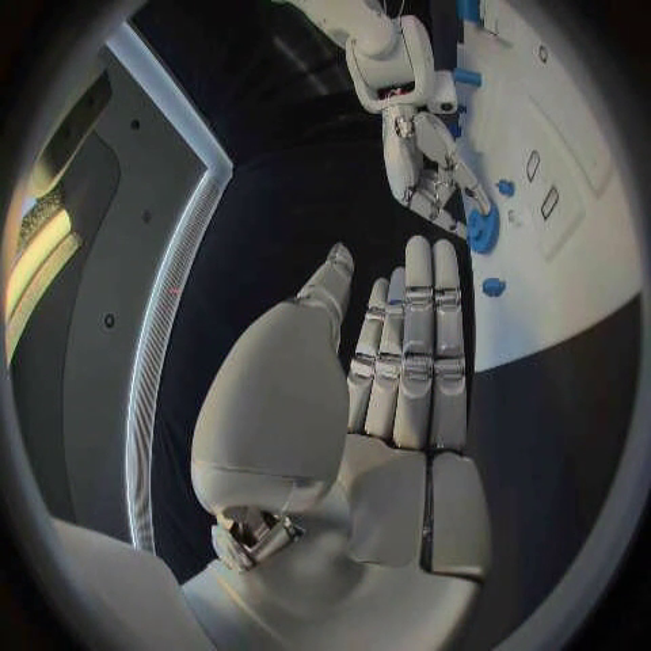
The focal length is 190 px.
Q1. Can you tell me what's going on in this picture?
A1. A round, fisheye-style view shows a pale robotic hand up close, with another robotic hand reaching towards blue pieces on a white surface.

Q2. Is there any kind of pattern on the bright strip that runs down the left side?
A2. Yes, its lower part is covered in fine, closely spaced lines.

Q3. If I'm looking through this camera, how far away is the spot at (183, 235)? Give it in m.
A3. 1.225 m.

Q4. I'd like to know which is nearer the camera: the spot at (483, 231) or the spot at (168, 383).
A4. The spot at (483, 231).

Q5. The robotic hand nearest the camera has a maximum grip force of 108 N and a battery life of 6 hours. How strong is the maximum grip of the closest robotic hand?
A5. Its maximum grip force is 108 N.

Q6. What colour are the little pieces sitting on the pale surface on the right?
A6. Bright blue

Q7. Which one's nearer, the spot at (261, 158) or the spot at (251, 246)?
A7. The spot at (251, 246).

